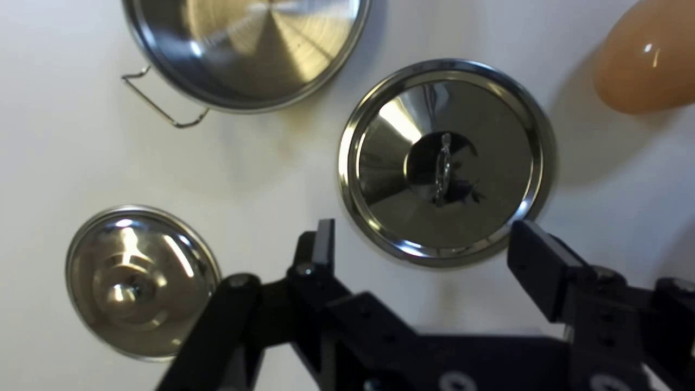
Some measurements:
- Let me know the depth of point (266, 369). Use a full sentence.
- Relative to the camera, point (266, 369) sits at a depth of 9.0 inches.
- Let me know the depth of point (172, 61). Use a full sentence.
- Relative to the camera, point (172, 61) sits at a depth of 6.7 inches.
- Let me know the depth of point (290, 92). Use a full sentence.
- Relative to the camera, point (290, 92) sits at a depth of 7.5 inches.
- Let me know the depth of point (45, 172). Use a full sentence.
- Relative to the camera, point (45, 172) sits at a depth of 8.6 inches.
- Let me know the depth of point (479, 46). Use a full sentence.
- Relative to the camera, point (479, 46) sits at a depth of 7.0 inches.
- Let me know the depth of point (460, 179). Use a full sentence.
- Relative to the camera, point (460, 179) sits at a depth of 7.5 inches.
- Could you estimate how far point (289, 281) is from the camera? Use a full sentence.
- Looking through the camera, point (289, 281) is about 4.6 inches away.
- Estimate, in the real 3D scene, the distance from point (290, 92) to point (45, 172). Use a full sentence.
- The distance separating point (290, 92) and point (45, 172) is roughly 5.8 inches.
